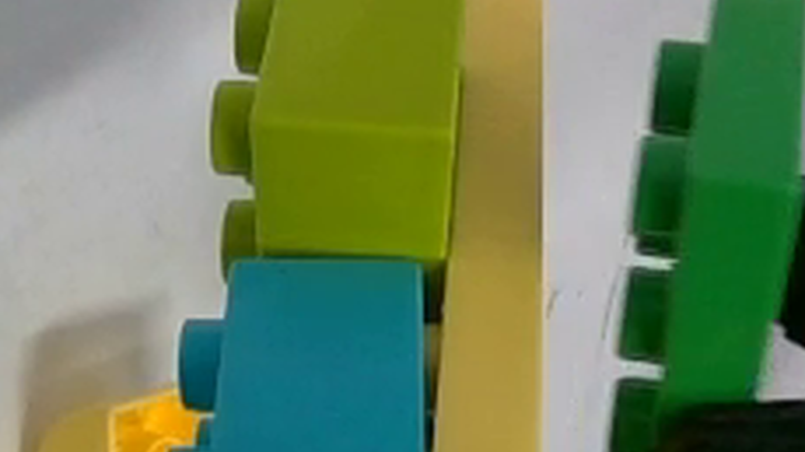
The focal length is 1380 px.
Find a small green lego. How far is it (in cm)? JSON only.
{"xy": [715, 180], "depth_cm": 11.0}
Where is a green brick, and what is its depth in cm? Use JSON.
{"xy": [344, 131], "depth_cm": 11.9}
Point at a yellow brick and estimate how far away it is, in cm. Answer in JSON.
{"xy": [491, 313], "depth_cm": 12.6}
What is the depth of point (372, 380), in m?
0.118
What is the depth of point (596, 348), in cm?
45.4
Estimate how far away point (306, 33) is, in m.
0.124
